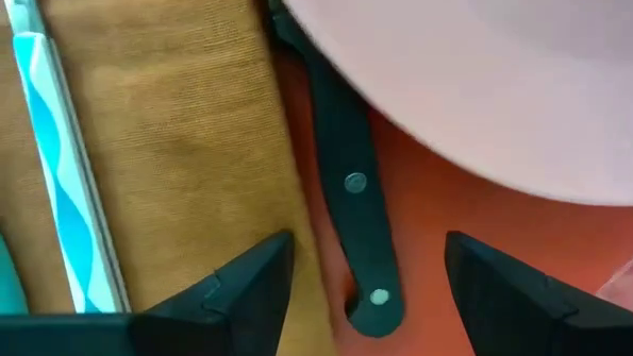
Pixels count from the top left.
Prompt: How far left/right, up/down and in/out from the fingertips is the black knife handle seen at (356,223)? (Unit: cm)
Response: 0.6 cm to the left / 0.7 cm up / 0.4 cm forward.

